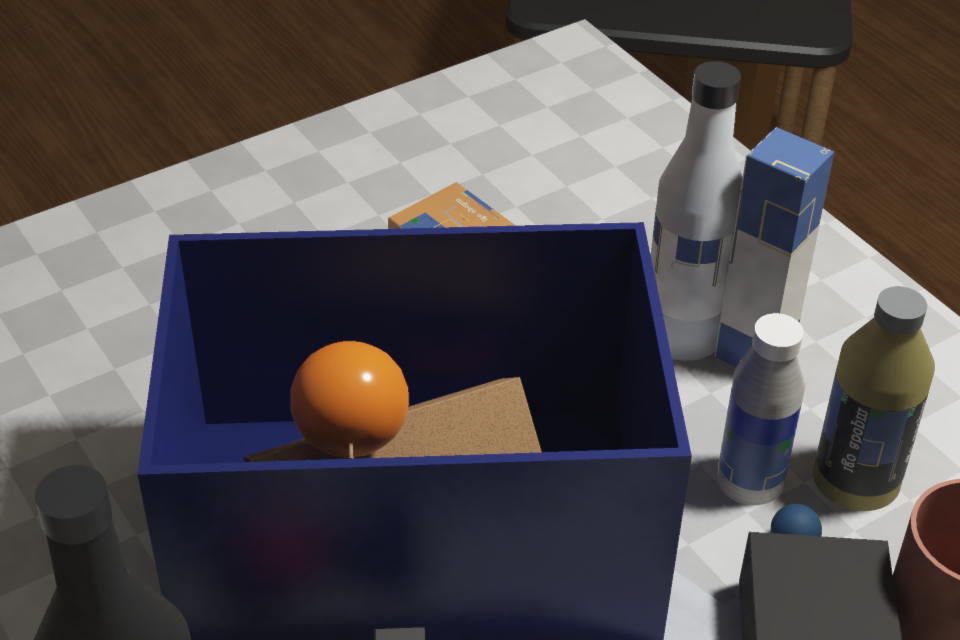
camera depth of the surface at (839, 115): 2669 millimetres
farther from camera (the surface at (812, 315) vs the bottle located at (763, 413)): the surface at (812, 315)
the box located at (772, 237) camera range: 1077 millimetres
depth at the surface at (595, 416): 1126 millimetres
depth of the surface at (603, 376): 1106 millimetres
